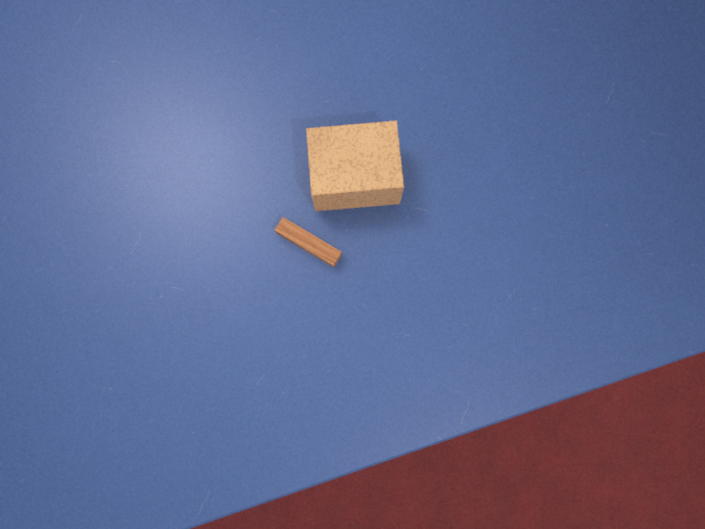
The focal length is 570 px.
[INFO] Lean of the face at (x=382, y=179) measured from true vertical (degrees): 90
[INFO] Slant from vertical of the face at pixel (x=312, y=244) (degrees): 89
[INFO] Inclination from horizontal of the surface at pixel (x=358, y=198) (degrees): 90
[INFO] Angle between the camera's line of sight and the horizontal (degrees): 80
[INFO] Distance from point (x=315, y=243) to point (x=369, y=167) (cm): 8.2
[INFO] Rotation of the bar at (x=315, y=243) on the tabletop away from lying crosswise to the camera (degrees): 31
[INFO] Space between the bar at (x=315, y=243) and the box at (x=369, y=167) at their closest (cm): 2.1
